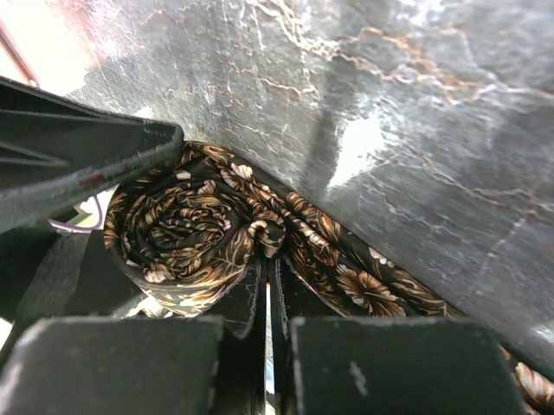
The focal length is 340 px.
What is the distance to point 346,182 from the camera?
3.44 inches

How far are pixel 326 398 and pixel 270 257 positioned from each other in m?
0.10

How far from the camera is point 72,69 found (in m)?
0.22

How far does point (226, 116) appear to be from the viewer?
0.11 m

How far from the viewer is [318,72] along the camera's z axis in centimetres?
7.0

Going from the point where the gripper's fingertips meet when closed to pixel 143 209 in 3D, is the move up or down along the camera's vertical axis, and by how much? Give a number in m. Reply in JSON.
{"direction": "up", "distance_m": 0.020}

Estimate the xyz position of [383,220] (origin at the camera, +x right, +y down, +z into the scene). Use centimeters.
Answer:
(2.8, 0.3, 8.7)

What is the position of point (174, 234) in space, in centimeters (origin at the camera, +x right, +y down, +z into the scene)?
(-3.8, 1.0, 12.6)

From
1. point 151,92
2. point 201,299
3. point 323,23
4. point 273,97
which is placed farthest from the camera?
point 151,92

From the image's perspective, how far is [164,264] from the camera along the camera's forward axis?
0.12m

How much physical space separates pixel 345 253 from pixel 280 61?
5.8 cm

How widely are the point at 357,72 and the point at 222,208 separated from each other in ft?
0.26

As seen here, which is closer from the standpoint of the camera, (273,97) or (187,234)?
(273,97)

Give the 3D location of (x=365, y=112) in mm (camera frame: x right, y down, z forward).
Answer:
(18, -19, 68)

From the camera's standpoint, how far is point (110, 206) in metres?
0.12

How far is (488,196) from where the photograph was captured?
0.06m

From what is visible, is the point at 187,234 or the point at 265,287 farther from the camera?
the point at 187,234

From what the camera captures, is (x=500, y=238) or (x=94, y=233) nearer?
(x=500, y=238)

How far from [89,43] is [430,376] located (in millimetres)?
191

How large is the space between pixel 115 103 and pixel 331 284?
0.536 feet

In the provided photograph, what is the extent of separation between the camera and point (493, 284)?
73 mm

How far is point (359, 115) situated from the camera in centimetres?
7.0

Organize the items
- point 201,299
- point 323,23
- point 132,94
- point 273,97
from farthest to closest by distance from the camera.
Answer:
point 132,94 > point 201,299 > point 273,97 > point 323,23

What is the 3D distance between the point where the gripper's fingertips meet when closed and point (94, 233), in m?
0.10

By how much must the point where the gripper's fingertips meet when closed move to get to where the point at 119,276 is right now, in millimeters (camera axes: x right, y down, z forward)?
(-74, 12, 14)

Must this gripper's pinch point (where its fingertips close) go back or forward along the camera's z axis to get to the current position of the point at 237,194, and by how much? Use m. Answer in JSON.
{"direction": "back", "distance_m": 0.022}

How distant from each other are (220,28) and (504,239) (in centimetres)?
7.9
